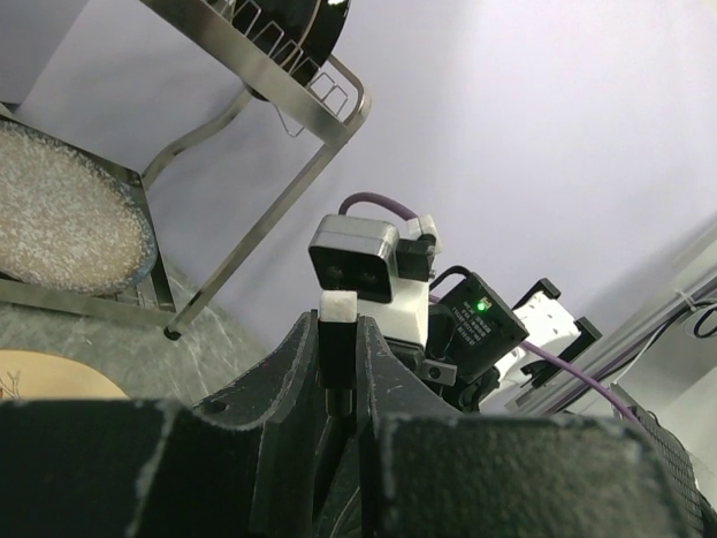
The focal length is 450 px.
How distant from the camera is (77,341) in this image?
0.50 m

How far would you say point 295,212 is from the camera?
0.77m

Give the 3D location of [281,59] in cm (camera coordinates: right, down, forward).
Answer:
(-8.0, -21.7, 46.7)

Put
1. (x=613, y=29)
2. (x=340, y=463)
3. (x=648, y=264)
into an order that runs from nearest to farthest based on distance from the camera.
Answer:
(x=340, y=463) → (x=613, y=29) → (x=648, y=264)

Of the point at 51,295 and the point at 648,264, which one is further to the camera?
the point at 648,264

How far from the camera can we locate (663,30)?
663 millimetres

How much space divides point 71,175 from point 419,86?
0.53 metres

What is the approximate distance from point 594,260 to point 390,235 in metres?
0.66

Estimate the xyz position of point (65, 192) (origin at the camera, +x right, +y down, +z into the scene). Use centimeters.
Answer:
(-38.8, -10.0, 59.1)

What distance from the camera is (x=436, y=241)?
23.0 cm

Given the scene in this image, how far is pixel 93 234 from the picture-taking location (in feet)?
1.92

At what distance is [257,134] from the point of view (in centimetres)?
74.3

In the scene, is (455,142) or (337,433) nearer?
(337,433)

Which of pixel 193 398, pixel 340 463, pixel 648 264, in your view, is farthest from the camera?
pixel 648 264

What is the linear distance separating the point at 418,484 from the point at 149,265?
650 millimetres

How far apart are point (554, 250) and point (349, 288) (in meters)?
0.62

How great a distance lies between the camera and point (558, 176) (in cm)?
72.7

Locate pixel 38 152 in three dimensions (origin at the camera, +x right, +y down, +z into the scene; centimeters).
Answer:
(-42.9, -15.6, 59.9)

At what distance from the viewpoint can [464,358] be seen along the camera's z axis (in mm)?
285

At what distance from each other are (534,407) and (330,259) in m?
0.67

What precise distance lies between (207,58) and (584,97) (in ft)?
1.97

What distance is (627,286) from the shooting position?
0.76 meters

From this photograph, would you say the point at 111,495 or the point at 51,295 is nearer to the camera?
the point at 111,495
